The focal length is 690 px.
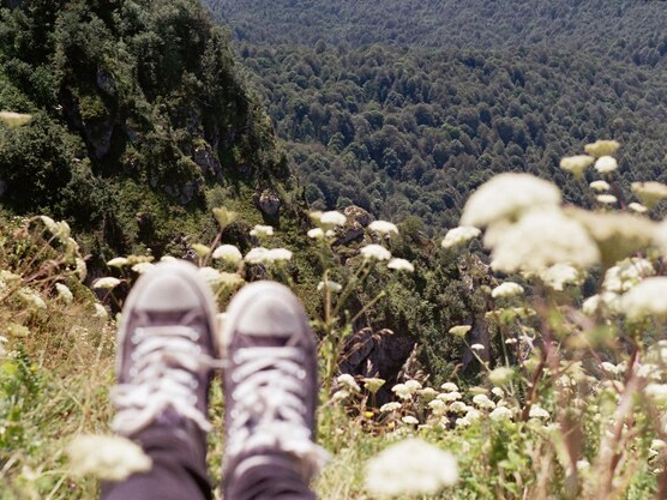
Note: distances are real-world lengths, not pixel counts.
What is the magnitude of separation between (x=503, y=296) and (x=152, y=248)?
4070cm

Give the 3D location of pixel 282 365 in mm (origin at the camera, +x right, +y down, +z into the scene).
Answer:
(-211, 476, 2865)

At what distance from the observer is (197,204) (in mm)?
46390

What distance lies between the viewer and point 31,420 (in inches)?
120

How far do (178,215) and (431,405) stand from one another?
42.0 m

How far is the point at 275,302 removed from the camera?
3068 millimetres

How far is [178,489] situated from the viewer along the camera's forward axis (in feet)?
8.01

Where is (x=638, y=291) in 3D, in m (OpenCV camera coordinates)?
(0.82, 0.11, 1.85)

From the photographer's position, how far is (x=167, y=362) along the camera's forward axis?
8.76 feet

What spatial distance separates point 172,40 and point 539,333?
53.7 m

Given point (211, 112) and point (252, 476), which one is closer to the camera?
point (252, 476)

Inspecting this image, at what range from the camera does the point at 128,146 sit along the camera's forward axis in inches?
1735

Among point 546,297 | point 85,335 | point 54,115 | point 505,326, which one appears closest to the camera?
point 546,297

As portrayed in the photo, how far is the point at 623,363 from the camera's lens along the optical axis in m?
3.44

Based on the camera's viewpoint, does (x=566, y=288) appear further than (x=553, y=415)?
No

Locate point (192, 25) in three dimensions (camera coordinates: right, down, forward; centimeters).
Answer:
(-1106, -1760, 5442)

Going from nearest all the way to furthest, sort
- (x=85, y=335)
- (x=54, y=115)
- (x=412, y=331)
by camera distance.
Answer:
(x=85, y=335) < (x=54, y=115) < (x=412, y=331)

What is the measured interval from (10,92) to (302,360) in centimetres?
4256

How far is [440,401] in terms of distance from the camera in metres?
4.67

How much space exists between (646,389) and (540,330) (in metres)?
0.81

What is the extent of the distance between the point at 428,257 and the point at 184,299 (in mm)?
62776

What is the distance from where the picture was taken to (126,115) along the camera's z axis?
4460 centimetres

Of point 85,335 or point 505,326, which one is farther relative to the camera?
point 85,335
